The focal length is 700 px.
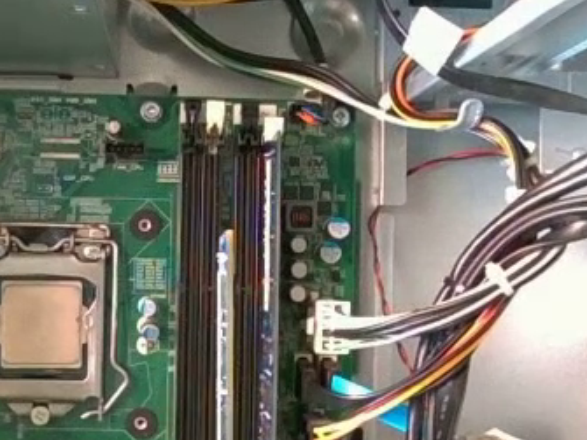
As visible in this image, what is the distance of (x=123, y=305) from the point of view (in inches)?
10.13

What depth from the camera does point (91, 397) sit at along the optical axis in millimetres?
253

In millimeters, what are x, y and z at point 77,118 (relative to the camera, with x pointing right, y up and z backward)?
(-83, 39, -260)

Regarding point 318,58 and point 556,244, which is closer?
point 556,244

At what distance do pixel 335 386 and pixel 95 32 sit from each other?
14.4 centimetres

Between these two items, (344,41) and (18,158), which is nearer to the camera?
(18,158)

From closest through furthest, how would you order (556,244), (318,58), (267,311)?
1. (556,244)
2. (267,311)
3. (318,58)

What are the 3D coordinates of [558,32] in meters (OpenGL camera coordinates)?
(0.070, 0.050, -0.201)

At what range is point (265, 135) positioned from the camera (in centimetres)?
25.6

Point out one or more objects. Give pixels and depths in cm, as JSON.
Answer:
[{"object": "processor socket", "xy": [44, 326], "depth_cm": 24.7}, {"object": "green motherboard", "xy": [28, 176], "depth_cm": 25.5}]

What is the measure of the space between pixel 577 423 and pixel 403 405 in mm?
115

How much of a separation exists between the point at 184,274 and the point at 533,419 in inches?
6.40

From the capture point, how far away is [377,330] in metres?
0.232

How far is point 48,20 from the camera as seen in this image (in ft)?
0.675

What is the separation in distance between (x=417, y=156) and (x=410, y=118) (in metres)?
0.037

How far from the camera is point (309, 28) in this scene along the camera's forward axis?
28.4cm

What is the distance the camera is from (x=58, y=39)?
0.223m

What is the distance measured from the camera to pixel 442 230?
300 millimetres
